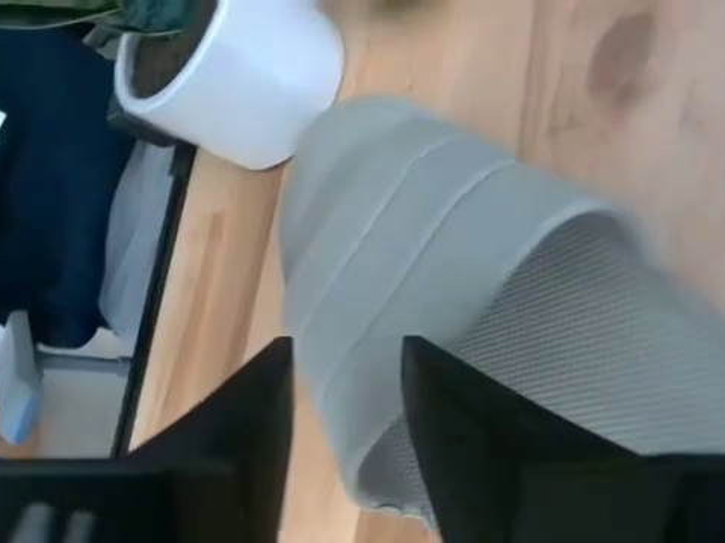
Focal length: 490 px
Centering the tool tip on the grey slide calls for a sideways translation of 0.9 in to the right.
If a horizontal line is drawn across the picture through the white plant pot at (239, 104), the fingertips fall below it.
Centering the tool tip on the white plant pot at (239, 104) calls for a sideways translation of 1.7 in to the left.
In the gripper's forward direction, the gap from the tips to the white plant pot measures 5.5 in.
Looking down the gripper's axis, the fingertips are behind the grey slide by 0.6 in.
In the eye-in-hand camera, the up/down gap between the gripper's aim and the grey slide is 0.8 in up.
